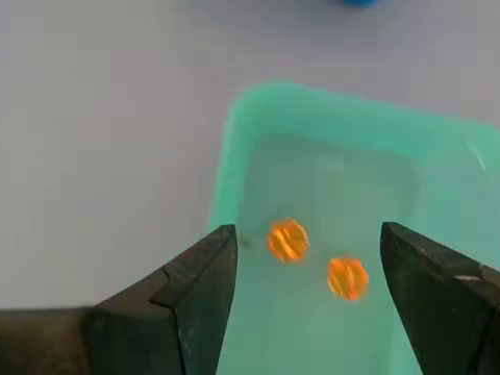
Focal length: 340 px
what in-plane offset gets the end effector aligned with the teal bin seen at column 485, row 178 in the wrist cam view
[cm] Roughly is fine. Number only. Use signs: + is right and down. 9, 0
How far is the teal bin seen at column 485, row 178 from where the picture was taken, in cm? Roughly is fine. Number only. 16
